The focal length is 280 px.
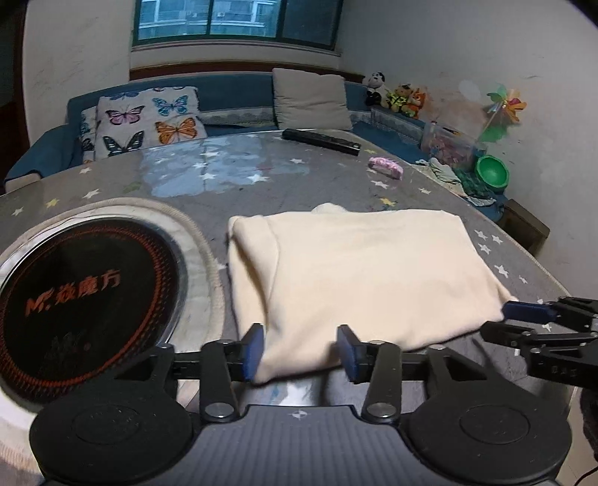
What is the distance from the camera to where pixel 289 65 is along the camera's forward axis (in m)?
2.000

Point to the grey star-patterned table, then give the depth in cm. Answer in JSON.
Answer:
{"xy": [262, 176], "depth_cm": 38.5}

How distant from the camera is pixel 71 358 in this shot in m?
0.147

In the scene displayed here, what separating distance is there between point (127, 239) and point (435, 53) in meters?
2.373

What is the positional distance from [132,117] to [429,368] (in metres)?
1.540

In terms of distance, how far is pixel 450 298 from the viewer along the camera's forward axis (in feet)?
0.722

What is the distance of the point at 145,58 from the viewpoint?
4.704ft

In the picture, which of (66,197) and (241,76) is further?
(241,76)

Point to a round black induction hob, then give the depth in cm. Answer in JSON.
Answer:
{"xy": [86, 288], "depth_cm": 19.8}

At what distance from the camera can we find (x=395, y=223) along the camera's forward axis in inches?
11.13

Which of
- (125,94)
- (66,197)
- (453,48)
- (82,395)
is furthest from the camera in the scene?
(453,48)

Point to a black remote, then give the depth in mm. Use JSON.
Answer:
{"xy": [321, 141], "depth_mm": 518}

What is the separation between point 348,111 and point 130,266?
6.812ft

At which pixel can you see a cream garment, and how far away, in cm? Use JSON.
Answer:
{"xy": [359, 273], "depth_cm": 21.5}

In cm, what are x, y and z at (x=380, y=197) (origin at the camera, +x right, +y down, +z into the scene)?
(11.5, -9.6, 38.8)

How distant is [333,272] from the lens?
20.9 centimetres

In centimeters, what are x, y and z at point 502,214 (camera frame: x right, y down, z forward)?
(122.3, -29.6, 134.5)

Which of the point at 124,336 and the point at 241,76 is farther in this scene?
the point at 241,76

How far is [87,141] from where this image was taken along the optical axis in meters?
1.069

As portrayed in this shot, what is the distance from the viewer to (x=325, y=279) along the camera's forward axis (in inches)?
7.94

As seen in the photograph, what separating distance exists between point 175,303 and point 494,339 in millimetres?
263
